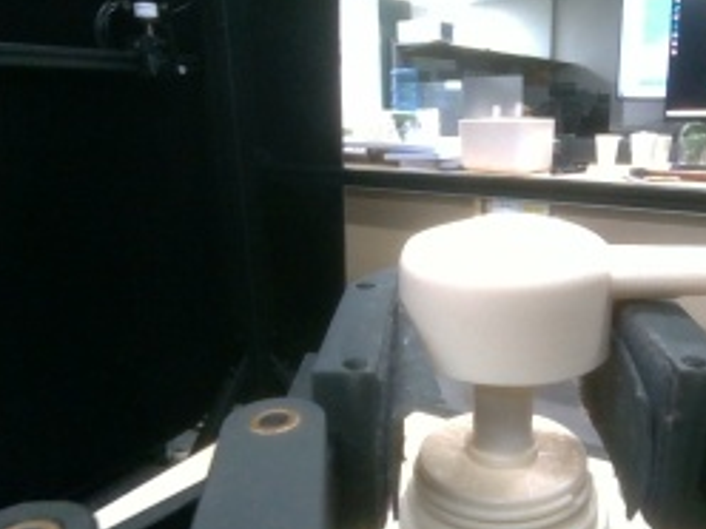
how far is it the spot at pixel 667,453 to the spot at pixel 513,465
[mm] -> 24 mm
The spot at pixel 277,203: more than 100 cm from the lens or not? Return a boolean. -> true
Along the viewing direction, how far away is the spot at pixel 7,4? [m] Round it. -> 1.19 m
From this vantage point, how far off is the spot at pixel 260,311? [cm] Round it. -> 162 cm
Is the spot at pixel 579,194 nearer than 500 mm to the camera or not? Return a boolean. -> false
